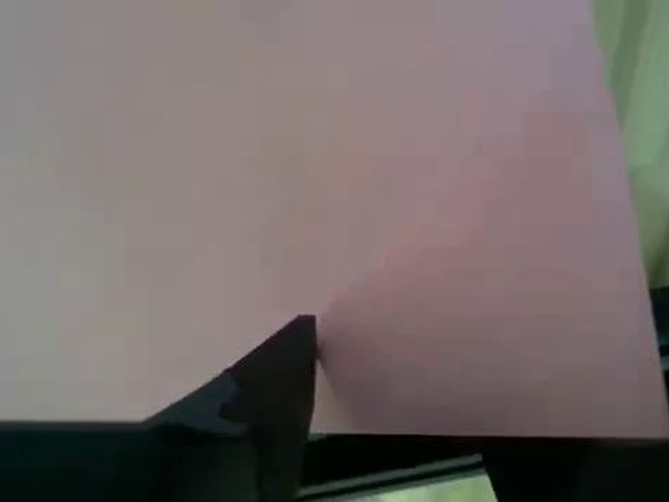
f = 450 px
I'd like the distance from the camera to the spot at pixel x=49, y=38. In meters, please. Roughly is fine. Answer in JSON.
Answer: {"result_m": 0.10}
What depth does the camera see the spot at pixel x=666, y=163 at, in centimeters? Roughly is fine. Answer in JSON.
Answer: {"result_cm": 14}
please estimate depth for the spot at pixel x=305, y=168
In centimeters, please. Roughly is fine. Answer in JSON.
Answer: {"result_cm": 11}
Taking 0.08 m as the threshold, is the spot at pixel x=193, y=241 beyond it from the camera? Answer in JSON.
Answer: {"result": true}
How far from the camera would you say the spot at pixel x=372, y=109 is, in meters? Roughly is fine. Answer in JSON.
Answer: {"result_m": 0.10}
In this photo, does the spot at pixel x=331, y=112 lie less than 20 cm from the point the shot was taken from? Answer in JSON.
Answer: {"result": true}
